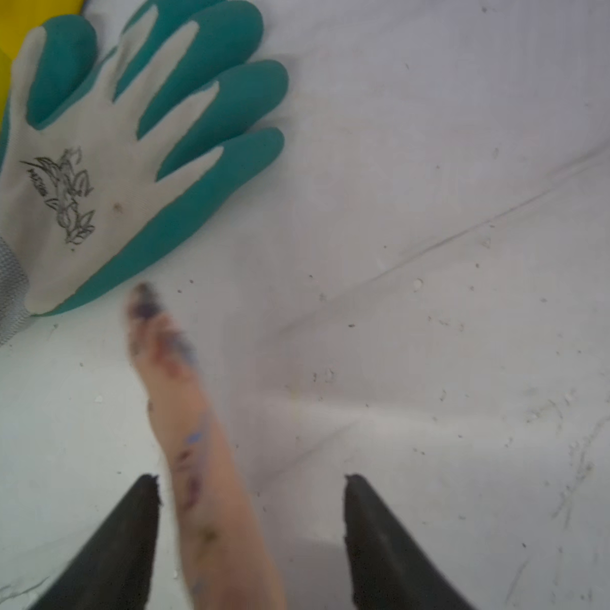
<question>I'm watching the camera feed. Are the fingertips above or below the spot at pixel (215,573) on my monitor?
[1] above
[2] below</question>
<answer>1</answer>
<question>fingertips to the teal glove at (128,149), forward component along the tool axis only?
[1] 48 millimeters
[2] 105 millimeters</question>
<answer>2</answer>
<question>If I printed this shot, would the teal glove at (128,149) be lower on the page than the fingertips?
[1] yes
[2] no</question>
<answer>2</answer>
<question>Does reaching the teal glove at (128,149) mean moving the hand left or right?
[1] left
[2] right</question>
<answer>1</answer>
